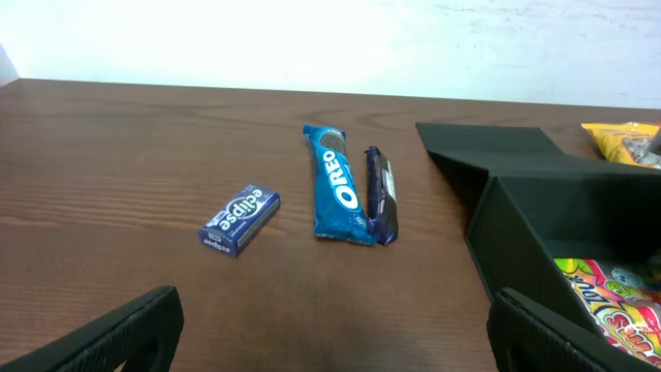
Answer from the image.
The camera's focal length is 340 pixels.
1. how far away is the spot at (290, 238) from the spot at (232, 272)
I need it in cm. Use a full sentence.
The spot at (232, 272) and the spot at (290, 238) are 6.2 centimeters apart.
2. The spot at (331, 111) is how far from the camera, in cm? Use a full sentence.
The picture puts the spot at (331, 111) at a depth of 54.2 centimeters.
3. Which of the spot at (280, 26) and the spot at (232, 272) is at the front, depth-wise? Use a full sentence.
Between the spot at (232, 272) and the spot at (280, 26), the nearer to the camera turns out to be the spot at (232, 272).
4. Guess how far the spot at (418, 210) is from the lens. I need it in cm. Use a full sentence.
Looking through the camera, the spot at (418, 210) is about 36.5 centimeters away.
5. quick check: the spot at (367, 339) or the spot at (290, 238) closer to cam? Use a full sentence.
Of the spot at (367, 339) and the spot at (290, 238), the lower depth value goes to the spot at (367, 339).
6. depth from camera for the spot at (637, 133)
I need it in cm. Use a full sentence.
The distance between the camera and the spot at (637, 133) comes out to 46.7 centimeters.
